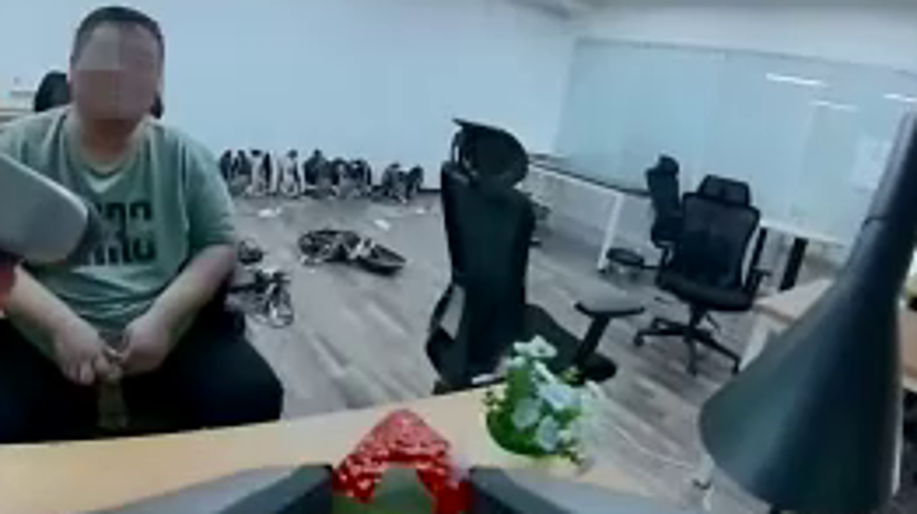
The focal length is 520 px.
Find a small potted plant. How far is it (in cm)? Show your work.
Pixel: (537, 407)
Edges: (496, 391), (589, 407)
Span in the image = √((589 − 496)² + (407 − 391)²) = 94 px
Physical span ≈ 10.7 cm
Distance = focal length × physical span ÷ span in the image = 520 × 10.7 ÷ 94 = 59.2 cm
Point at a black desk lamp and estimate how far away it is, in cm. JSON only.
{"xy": [803, 428], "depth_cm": 26.2}
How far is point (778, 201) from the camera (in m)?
4.339
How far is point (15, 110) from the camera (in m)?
3.431
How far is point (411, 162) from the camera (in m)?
5.982
